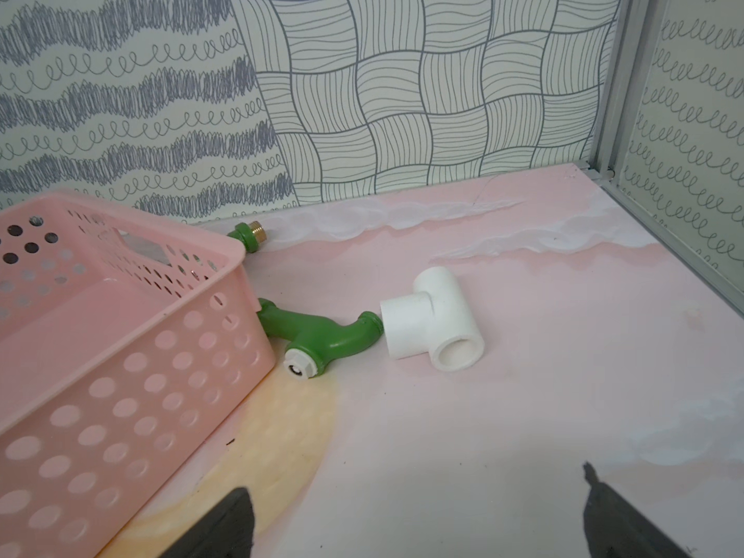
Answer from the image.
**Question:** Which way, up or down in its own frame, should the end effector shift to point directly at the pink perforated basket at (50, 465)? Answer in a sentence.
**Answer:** Move down.

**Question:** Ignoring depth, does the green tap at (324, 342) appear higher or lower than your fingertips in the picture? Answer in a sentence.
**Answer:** The green tap at (324, 342) is higher in the picture.

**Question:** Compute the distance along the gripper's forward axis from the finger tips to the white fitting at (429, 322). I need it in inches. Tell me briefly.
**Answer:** 5.1 inches more.

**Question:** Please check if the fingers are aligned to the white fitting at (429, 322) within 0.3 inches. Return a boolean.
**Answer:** false

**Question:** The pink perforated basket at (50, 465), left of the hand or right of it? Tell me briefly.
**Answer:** Looks like left.

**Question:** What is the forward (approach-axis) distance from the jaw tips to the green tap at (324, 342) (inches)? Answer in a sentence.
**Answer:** I'd say 5.4 inches.

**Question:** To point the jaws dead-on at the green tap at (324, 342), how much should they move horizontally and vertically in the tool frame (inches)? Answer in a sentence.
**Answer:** You'd move 2.5 inches left and 1.4 inches down.

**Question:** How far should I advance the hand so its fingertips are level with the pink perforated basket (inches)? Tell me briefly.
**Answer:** Looks like 1.5 inches.

